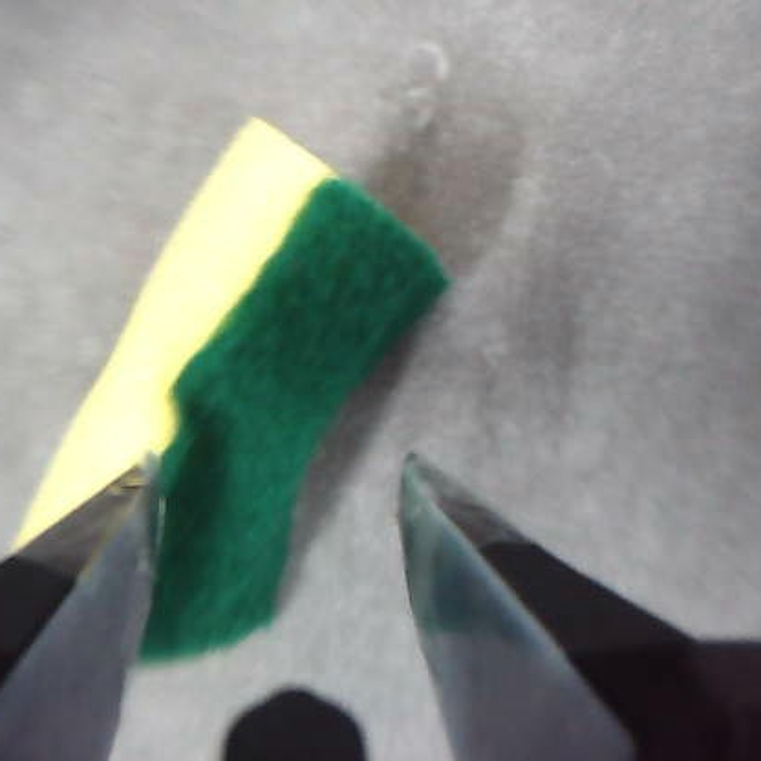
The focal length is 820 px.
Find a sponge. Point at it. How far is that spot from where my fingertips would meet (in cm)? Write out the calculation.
Where the fingertips would meet: pixel (280, 478), depth ~ 13.4 cm
Sponge: pixel (350, 277), depth ~ 16.0 cm
Ahead = object depth - fingertip depth = 16.0 - 13.4 = 2.6 cm
Right of the fingertips ~ 1.3 cm
Down from the fingertips ~ -3.4 cm
Total distance = sqrt(ahead**2 + right**2 + down**2) = sqrt(2.6**2 + 1.3**2 + (-3.4)**2) = 4.5 cm
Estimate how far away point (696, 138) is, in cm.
18.9
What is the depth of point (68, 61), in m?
0.249
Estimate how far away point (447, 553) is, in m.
0.107
